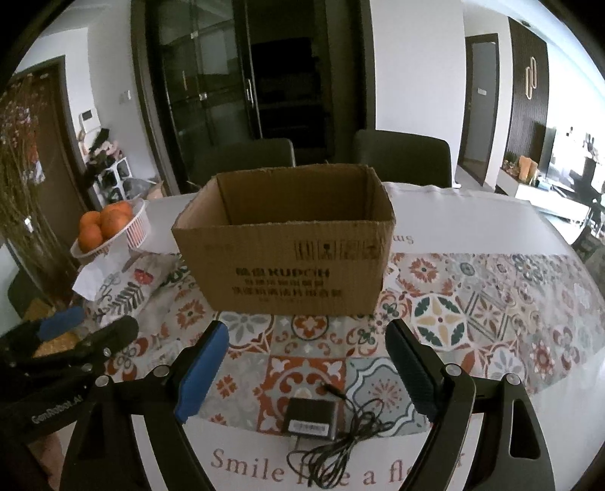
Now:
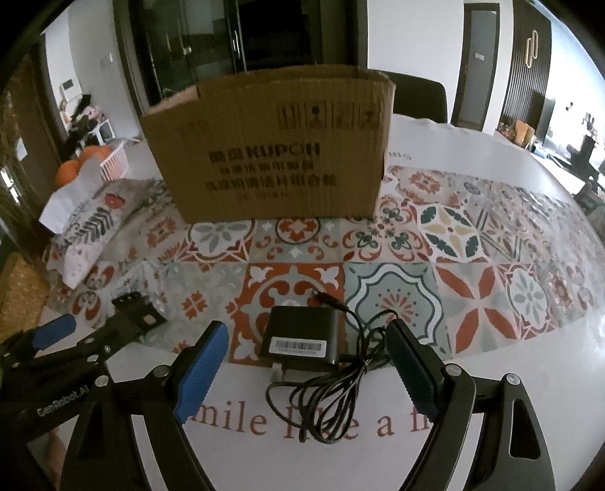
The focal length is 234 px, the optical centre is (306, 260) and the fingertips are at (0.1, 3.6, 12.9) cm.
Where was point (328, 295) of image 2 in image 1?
[332, 385]
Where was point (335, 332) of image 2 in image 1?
[335, 418]
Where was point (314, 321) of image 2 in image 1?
[321, 409]
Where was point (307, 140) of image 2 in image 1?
[319, 267]
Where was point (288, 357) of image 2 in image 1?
[302, 434]
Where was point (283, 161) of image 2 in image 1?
[299, 280]
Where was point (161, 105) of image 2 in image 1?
[188, 210]
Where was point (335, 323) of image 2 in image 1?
[336, 411]
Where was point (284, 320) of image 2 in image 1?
[299, 407]
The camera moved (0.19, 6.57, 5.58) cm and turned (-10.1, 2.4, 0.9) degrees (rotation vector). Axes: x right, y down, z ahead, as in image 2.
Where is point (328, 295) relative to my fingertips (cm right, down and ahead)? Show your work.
Match in image 1: (332, 385)
Lens distortion: too large to triangulate
Depth ≈ 19.2 cm
Right of the camera = (x − centre x) × depth / focal length = (328 − 306) × 19.2 / 234 = 1.8 cm
Down from the camera = (y − centre y) × depth / focal length = (295 − 260) × 19.2 / 234 = 2.9 cm
Offset = (right, down, depth) − fingertips = (1.8, 2.9, 19.2) − (0.1, 3.6, 12.9) = (1.7, -0.7, 6.3) cm
Between the fingers? no
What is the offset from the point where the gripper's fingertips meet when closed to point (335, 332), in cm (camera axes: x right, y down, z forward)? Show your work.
Match in image 1: (335, 418)
Lens distortion: too large to triangulate
Depth ≈ 14.7 cm
Right of the camera ≈ 1.9 cm
Down from the camera ≈ 4.8 cm
Offset = (right, down, depth) − fingertips = (1.9, 4.8, 14.7) − (0.1, 3.6, 12.9) = (1.8, 1.2, 1.8) cm
Between the fingers? maybe
